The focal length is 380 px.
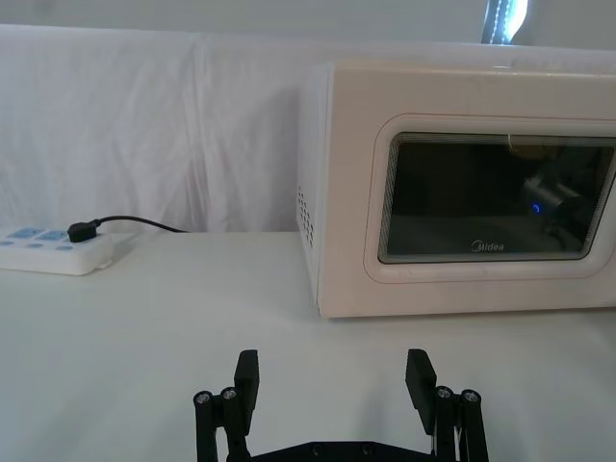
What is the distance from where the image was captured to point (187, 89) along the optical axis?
0.61 m

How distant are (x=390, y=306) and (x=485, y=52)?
1.653ft

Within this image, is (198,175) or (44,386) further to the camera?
(198,175)

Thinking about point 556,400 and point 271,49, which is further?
point 271,49

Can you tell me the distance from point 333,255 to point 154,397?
19.2cm

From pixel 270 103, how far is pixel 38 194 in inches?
16.66

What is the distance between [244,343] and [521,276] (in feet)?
0.98

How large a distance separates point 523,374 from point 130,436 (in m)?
0.33

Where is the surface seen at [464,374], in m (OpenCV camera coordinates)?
(0.135, 0.128, 0.335)

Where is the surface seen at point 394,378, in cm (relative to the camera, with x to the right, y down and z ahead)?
(7.1, 12.8, 32.9)

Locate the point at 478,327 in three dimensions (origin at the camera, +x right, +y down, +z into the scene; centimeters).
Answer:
(17.7, 10.3, 40.2)

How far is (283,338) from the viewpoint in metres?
0.38

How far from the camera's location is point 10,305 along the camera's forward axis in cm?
41.4

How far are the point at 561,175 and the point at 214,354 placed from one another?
1.233 feet

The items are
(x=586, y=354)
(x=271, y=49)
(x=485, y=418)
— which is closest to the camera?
(x=485, y=418)

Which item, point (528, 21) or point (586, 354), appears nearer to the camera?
point (586, 354)

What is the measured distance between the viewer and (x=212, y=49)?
0.59 m

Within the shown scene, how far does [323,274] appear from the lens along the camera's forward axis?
0.37 m

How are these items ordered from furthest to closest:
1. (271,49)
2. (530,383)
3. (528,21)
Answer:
(528,21), (271,49), (530,383)

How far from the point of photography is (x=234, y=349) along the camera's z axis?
35.8cm

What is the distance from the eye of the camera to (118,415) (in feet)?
0.93

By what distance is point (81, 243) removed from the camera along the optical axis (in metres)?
0.50

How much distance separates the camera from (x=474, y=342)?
0.38 meters
